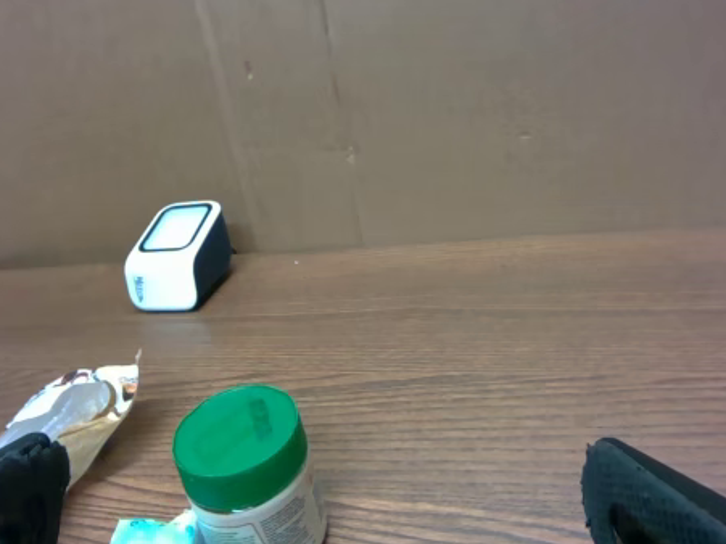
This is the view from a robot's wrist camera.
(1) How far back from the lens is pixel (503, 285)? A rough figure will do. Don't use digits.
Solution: Fifty-two centimetres.
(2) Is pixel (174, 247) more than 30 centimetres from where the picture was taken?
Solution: Yes.
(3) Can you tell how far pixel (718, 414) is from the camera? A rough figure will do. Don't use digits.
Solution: Thirty-three centimetres.
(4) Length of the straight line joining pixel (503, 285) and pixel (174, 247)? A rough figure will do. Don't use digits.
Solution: Thirty-five centimetres.
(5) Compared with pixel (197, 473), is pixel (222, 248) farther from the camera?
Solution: Yes.
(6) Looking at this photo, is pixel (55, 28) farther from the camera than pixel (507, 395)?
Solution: Yes.
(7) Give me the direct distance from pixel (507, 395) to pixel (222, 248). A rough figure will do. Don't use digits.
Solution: Thirty-eight centimetres.
